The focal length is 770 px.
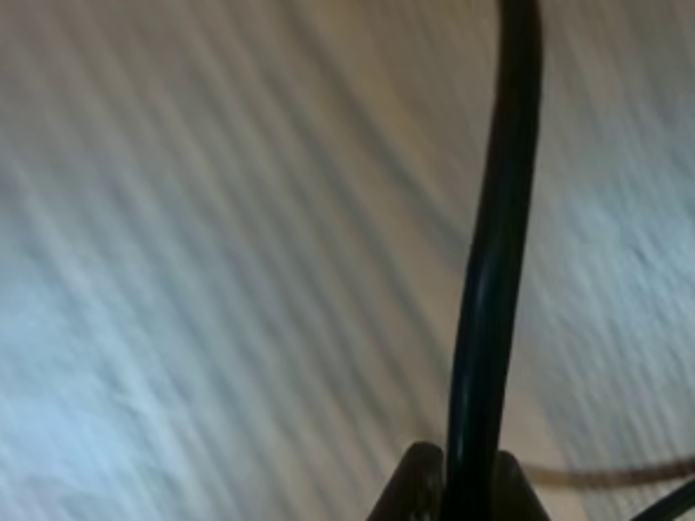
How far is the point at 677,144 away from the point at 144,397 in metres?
0.126

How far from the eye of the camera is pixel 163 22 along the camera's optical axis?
0.519 feet

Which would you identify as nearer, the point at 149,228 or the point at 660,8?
the point at 660,8

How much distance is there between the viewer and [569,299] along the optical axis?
0.522ft

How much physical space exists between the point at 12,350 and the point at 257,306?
2.10 inches

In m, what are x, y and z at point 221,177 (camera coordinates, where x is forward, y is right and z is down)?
(0.163, -0.025, -0.017)

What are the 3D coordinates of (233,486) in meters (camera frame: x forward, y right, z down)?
(0.178, -0.024, 0.050)

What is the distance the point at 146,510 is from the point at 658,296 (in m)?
0.123

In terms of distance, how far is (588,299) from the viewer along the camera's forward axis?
6.24 inches

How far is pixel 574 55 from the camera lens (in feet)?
0.487

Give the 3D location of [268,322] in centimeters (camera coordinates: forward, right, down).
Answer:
(16.9, -1.6, 1.3)

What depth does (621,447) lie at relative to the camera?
165mm

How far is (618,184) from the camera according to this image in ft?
0.501

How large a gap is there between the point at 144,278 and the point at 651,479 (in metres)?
0.119

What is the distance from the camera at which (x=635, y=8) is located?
14.5cm

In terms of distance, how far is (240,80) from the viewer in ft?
0.520

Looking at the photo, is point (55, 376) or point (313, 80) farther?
point (55, 376)

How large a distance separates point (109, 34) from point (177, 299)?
2.20 inches

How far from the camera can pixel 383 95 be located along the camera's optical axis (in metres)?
0.155

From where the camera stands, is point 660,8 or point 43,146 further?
point 43,146
